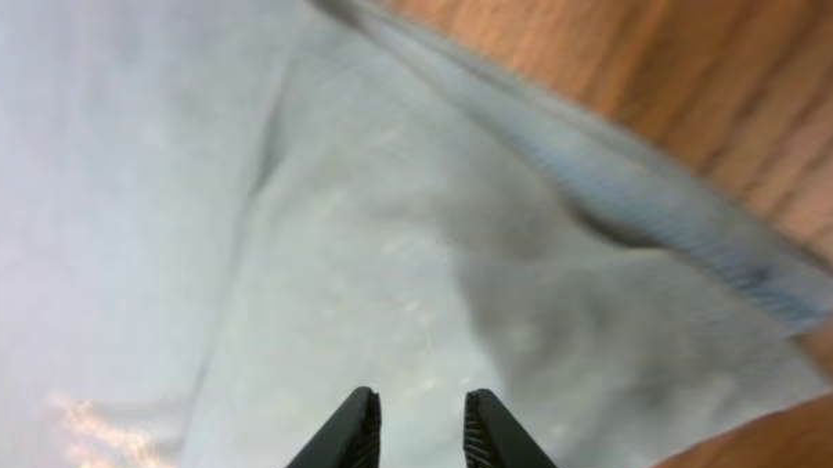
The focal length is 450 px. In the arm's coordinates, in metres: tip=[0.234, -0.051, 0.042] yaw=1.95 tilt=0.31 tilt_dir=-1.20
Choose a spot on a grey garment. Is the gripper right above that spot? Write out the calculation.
Grey garment: pixel (306, 215)
Spot straight below the gripper: (471, 295)
Gap right in the picture ≈ -0.056 m
Gap up in the picture ≈ 0.020 m
Picture right, in the arm's axes = (cos(yaw), sin(yaw)) = (cos(1.95), sin(1.95)) = (-0.370, 0.929)
Picture up, in the arm's axes = (-sin(yaw), cos(yaw)) = (-0.929, -0.370)
Move = gap right × picture right + gap up × picture up = -0.056 × (-0.370, 0.929) + 0.020 × (-0.929, -0.370) = (0.002, -0.059) m
Target = tip + move = (0.234, -0.051) + (0.002, -0.059) = (0.236, -0.110) m
Length of the move = √(0.002² + (-0.059)²) = 0.059 m
Lined up (within 0.02 m)? 0.059 ≥ 0.02, so no
